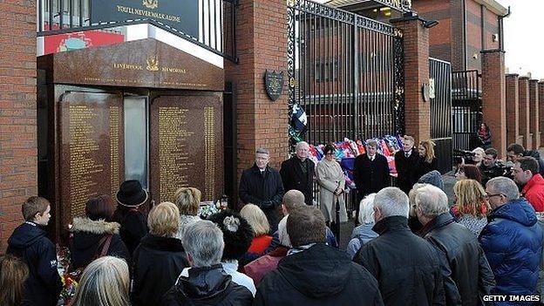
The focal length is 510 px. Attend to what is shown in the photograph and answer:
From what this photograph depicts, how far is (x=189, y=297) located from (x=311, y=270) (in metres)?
0.58

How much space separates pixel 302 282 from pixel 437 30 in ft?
106

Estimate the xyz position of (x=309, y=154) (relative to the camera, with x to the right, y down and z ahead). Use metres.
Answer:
(0.56, 0.03, 7.71)

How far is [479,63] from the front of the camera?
34.1 m

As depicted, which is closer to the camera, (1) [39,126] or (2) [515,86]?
(1) [39,126]

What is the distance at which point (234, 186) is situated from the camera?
25.4ft

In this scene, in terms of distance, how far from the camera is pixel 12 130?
15.9ft

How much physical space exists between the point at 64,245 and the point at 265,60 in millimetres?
3898

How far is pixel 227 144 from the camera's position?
7723mm

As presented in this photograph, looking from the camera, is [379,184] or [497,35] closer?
[379,184]

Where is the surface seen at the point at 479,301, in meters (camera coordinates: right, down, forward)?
(1.48, 1.06, 3.65)

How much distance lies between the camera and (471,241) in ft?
11.5

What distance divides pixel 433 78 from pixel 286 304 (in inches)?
496

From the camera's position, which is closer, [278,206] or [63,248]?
[63,248]

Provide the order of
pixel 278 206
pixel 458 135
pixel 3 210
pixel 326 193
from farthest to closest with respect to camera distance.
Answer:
1. pixel 458 135
2. pixel 326 193
3. pixel 278 206
4. pixel 3 210

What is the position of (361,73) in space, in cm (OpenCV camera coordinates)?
(195, -173, 1115)

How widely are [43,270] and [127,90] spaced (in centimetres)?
290

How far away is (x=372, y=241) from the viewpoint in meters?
3.00

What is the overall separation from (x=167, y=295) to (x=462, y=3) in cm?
3270

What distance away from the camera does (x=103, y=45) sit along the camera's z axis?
18.4 feet

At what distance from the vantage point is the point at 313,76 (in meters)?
9.58

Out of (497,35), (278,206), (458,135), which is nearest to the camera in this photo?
(278,206)

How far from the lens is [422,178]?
5.02 m
